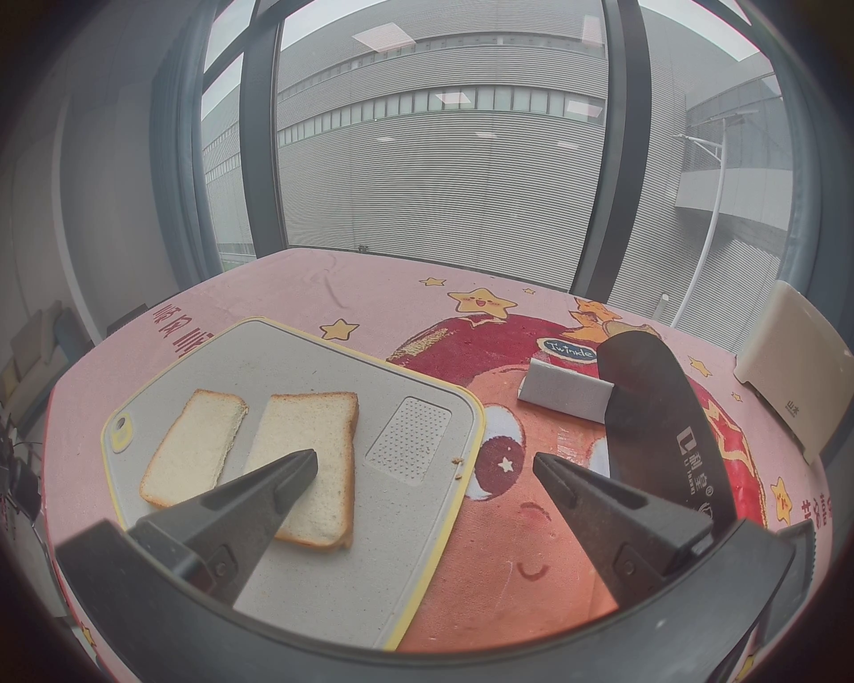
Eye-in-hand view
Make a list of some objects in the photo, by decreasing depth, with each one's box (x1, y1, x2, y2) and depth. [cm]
- small white box: [518, 358, 614, 424]; 13.4 cm
- white bread slice: [244, 392, 359, 550]; 7.5 cm

